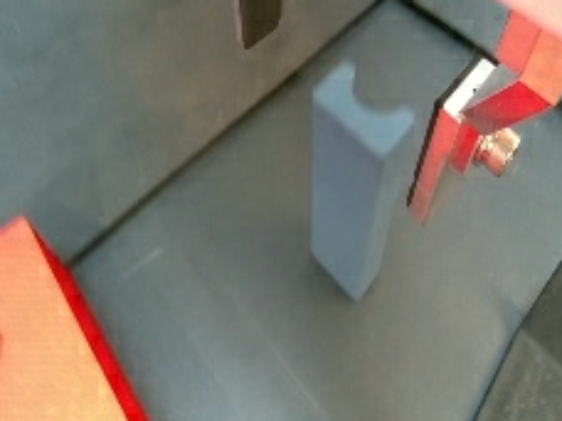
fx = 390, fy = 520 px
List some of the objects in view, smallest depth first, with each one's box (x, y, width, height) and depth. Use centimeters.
red plastic block: [495, 12, 45, 62], 9.2 cm
blue plastic block: [311, 62, 103, 238], 15.7 cm

